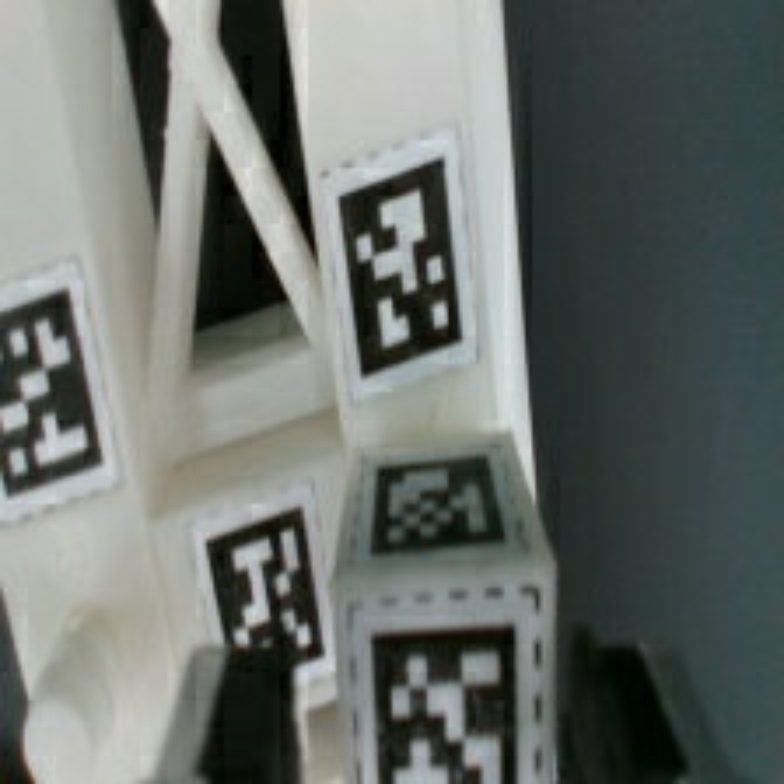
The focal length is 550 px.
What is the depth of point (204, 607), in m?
0.11
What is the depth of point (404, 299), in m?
0.11
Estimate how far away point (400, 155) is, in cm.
10.2
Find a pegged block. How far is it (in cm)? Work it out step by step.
Location: (446, 579)
Opposite edges: (337, 609), (554, 609)
Span in pixels = 554 - 337 = 217 px
Physical span ≈ 3.0 cm
Depth = focal length · physical span / span in pixels = 550 · 3.0 / 217 = 7.6 cm
